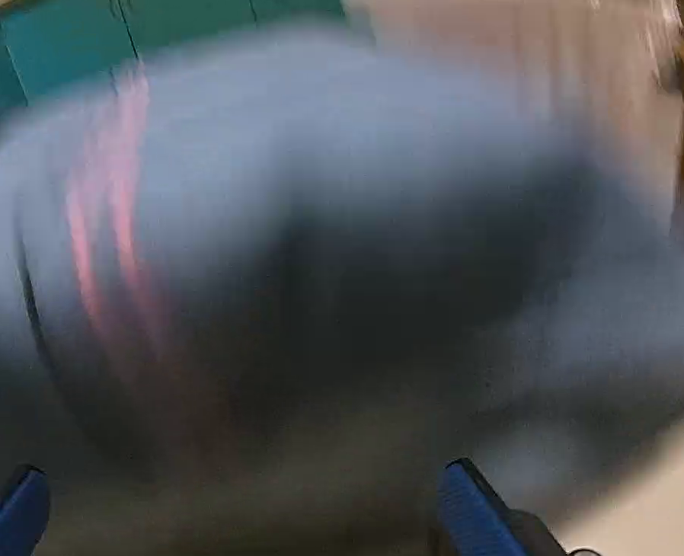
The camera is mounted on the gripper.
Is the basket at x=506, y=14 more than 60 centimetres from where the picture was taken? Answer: no
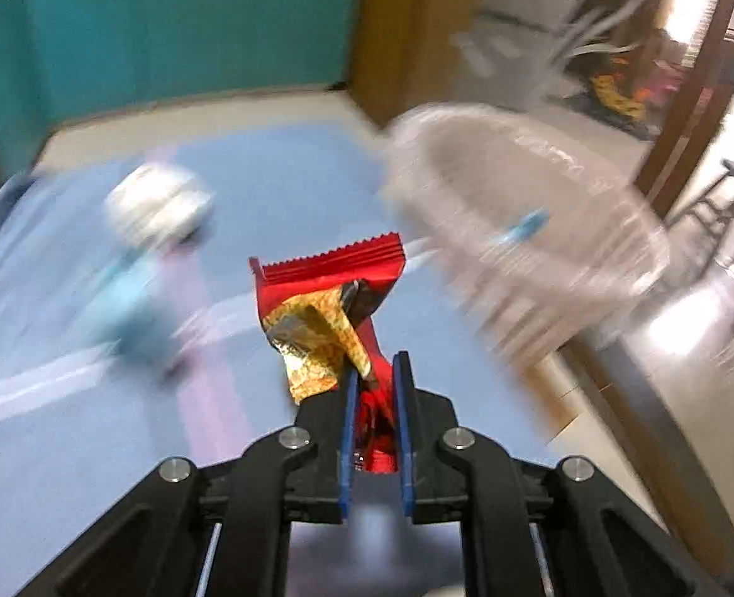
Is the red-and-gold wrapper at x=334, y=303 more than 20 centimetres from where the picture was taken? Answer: no
